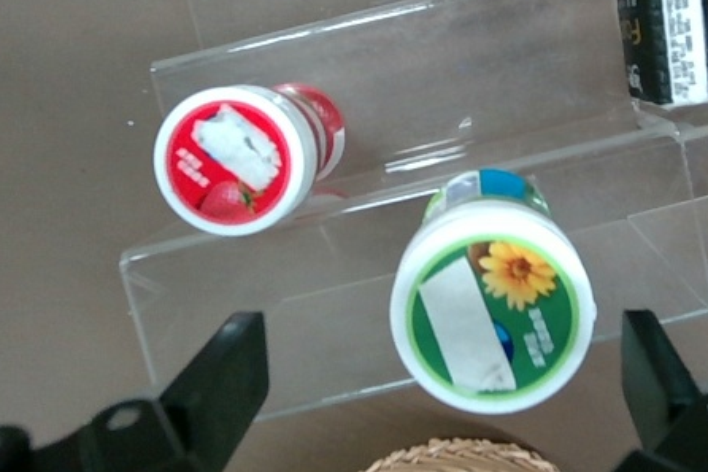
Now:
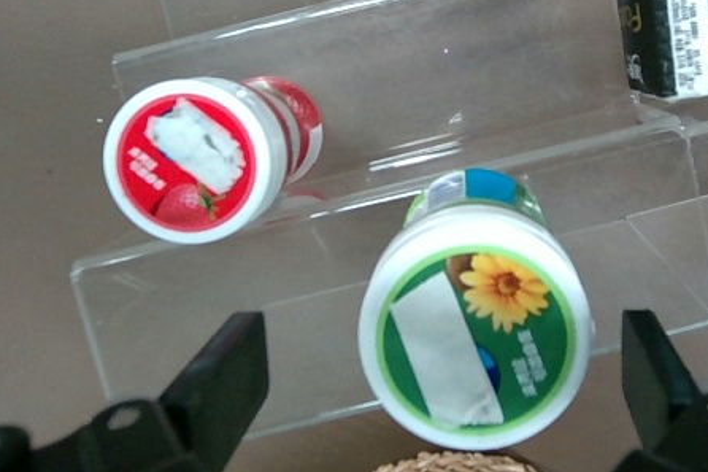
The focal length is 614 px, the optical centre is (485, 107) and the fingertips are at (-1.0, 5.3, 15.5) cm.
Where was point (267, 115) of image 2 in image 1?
[300, 119]
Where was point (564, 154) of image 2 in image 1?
[569, 157]
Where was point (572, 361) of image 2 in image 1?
[576, 336]
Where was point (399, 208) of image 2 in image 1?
[417, 206]
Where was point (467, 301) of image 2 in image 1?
[485, 283]
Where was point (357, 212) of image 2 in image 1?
[380, 208]
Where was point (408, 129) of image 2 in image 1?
[424, 133]
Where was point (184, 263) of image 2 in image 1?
[224, 254]
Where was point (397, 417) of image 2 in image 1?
[424, 384]
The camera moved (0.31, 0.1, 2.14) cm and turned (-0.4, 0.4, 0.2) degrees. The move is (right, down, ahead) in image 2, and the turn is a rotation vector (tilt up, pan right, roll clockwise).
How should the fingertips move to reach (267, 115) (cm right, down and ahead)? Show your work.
In image 1: (300, 119)
Lens distortion: small
Corrected for the turn = (300, 119) rotated by (0.4, -0.4, -0.2) degrees = (295, 115)
Shift in x = 295 - 267 = 28 px
Pixels from centre = 295 - 485 = -190 px
Depth = (focal length * move right - pixels from centre * move ahead) / shift = (614 * 0.31 - (-190) * 2.14) / 28 = (190.34 - (-406.6)) / 28 = 596.94 / 28 = 21.3 cm
Right of the camera = (x - centre x) * depth / focal length = (267 - 485) * 21.3 / 614 = -7.6 cm
Down from the camera = (y - centre y) * depth / focal length = (115 - 107) * 21.3 / 614 = 0.3 cm
From the fingertips = (right, down, depth) - fingertips = (-7.6, 0.3, 21.3) - (-1.0, 5.3, 15.5) = (-6.6, -5.0, 5.8) cm
Between the fingers? no
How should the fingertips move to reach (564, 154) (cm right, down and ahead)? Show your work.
In image 1: (569, 157)
Lens distortion: small
Corrected for the turn = (569, 157) rotated by (0.4, -0.4, -0.2) degrees = (565, 152)
Shift in y = 152 - 154 = -2 px, too small to triangulate
Estimated depth ~ 22.5 cm
Right of the camera = (x - centre x) * depth / focal length = (564 - 485) * 22.5 / 614 = 2.9 cm
Down from the camera = (y - centre y) * depth / focal length = (154 - 107) * 22.5 / 614 = 1.7 cm
From the fingertips = (right, down, depth) - fingertips = (2.9, 1.7, 22.5) - (-1.0, 5.3, 15.5) = (3.9, -3.6, 7.0) cm
Between the fingers? no
